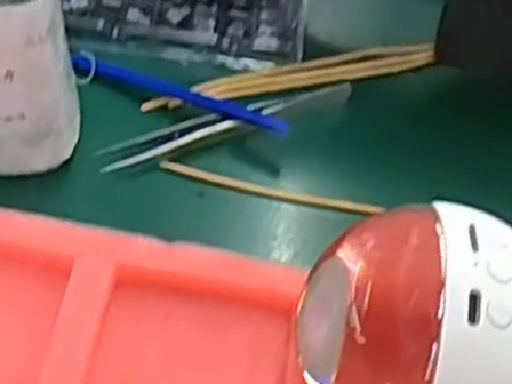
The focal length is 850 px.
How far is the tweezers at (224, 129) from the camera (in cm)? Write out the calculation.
Edges: (98, 156), (343, 104)
Actual span across the view ≈ 10.9 cm
Span in the image = √((343 − 98)² + (156 − 104)²) = 250 px
Depth = focal length × actual span ÷ span in the image = 850 × 10.9 ÷ 250 = 37.1 cm
